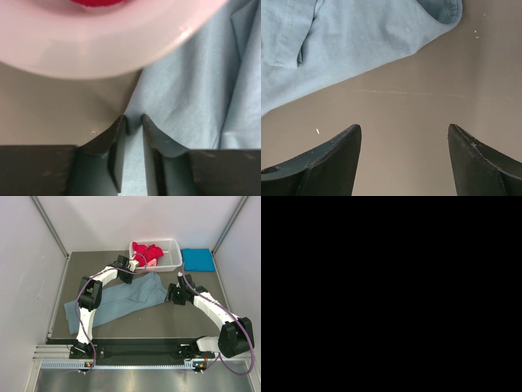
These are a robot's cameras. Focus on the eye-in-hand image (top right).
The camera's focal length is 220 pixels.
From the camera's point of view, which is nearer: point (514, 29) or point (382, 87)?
Point (514, 29) is closer to the camera.
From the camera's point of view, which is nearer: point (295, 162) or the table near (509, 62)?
Point (295, 162) is closer to the camera.
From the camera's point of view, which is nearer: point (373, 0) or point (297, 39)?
Point (373, 0) is closer to the camera.
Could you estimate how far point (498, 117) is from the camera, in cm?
20.3 cm, roughly.
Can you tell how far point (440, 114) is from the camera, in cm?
The depth is 22.7 cm.
